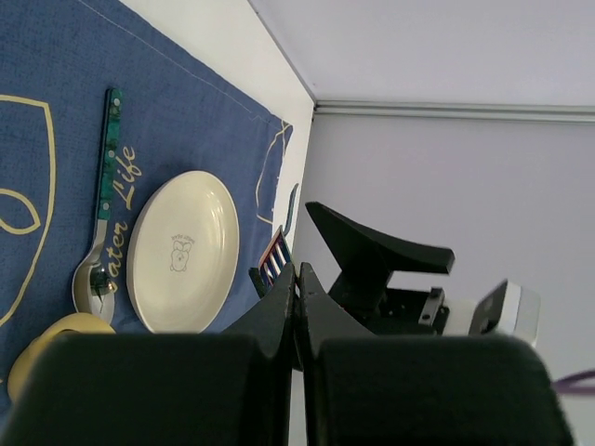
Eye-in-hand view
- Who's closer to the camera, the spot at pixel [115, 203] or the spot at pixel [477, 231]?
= spot at pixel [115, 203]
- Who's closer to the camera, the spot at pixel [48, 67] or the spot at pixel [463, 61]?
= spot at pixel [48, 67]
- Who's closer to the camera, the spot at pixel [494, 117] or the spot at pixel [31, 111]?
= spot at pixel [31, 111]
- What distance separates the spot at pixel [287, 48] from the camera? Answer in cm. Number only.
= 67.8
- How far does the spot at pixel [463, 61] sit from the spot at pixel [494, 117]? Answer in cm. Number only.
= 23.5
